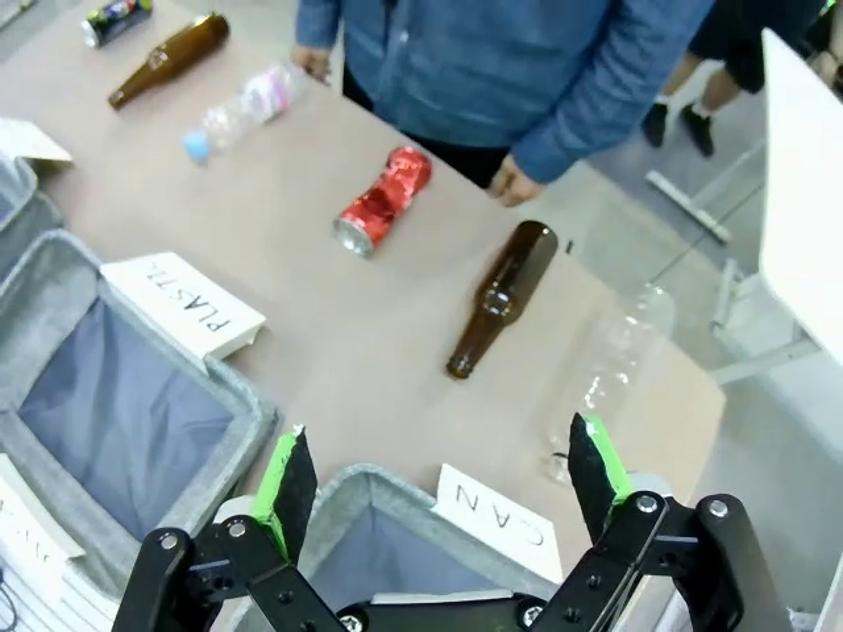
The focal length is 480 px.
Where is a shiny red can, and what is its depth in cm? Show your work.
Pixel: (383, 200)
Edge pixels: (345, 247), (419, 151)
Span in pixels = sqrt((419 - 345)^2 + (247 - 151)^2) = 121 px
Actual span ≈ 13.2 cm
Depth = focal length * actual span / span in pixels = 480 * 13.2 / 121 = 52.4 cm
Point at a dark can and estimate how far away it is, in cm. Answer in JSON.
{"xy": [116, 20], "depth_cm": 50.6}
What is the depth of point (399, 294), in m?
0.504
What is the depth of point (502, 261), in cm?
49.7
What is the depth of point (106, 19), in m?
0.492
